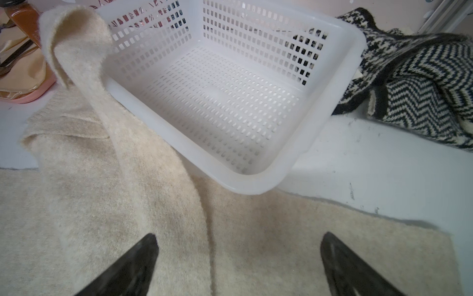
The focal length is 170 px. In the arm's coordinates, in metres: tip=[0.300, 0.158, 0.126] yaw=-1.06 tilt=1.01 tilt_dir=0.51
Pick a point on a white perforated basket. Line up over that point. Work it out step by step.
White perforated basket: at (230, 102)
Spot straight below the gripper: (236, 248)
Error right in the picture ≈ -0.011 m
Error up in the picture ≈ 0.215 m
Picture right, in the arm's axes = (cos(yaw), sin(yaw)) = (cos(-1.06), sin(-1.06)) = (0.489, -0.872)
Picture up, in the arm's axes = (-sin(yaw), cos(yaw)) = (0.872, 0.489)
Move = error right * picture right + error up * picture up = -0.011 * (0.489, -0.872) + 0.215 * (0.872, 0.489) = (0.182, 0.115) m
Goal = tip + move = (0.300, 0.158) + (0.182, 0.115) = (0.482, 0.273) m
Length of the move = sqrt(0.182^2 + 0.115^2) = 0.215 m
Lined up to begin with (within 0.02 m)? 0.215 >= 0.02, so no
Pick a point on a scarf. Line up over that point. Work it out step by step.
Scarf: at (74, 43)
Spot straight below the gripper: (236, 248)
Error right in the picture ≈ -0.197 m
Error up in the picture ≈ 0.196 m
Picture right, in the arm's axes = (cos(yaw), sin(yaw)) = (cos(-1.06), sin(-1.06)) = (0.489, -0.872)
Picture up, in the arm's axes = (-sin(yaw), cos(yaw)) = (0.872, 0.489)
Move = error right * picture right + error up * picture up = -0.197 * (0.489, -0.872) + 0.196 * (0.872, 0.489) = (0.075, 0.268) m
Goal = tip + move = (0.300, 0.158) + (0.075, 0.268) = (0.375, 0.426) m
Length of the move = sqrt(0.075^2 + 0.268^2) = 0.278 m
Lined up to begin with (within 0.02 m)? 0.278 >= 0.02, so no
